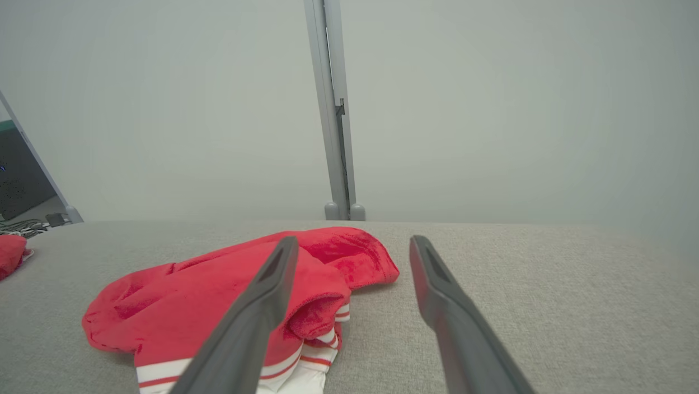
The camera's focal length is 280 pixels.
Q: For this photo, is the spot at (533, 139) or the spot at (304, 358) closer to the camera?
(a) the spot at (304, 358)
(b) the spot at (533, 139)
A: a
Q: Tell me if the spot at (590, 379) is farther away than the spot at (619, 327).
(a) Yes
(b) No
A: b
Q: Estimate depth: the spot at (217, 334).
(a) 1.3 inches
(b) 4.8 inches
(c) 2.5 inches
(d) 9.2 inches
A: c
